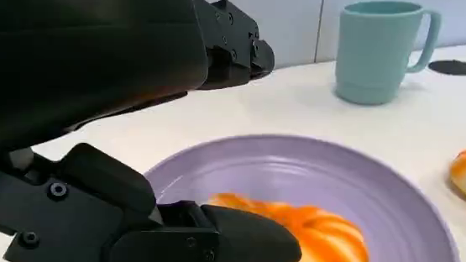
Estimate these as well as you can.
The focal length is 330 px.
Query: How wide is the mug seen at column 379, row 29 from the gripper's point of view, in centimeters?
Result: Maybe 9.5 centimeters.
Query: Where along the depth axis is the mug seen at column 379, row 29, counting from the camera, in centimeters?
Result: Estimated at 29.1 centimeters.
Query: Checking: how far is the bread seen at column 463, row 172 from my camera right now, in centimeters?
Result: Approximately 22.7 centimeters.
